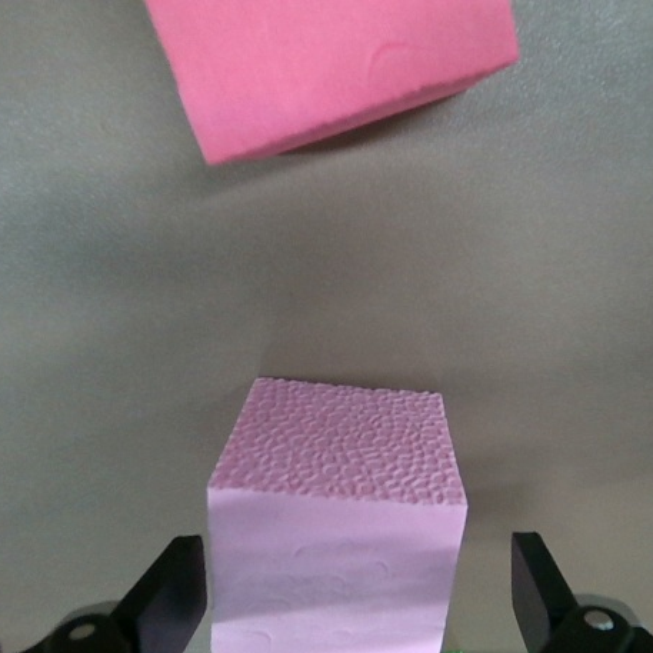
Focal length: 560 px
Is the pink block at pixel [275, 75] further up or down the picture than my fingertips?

Up

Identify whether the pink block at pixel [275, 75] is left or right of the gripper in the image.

Left

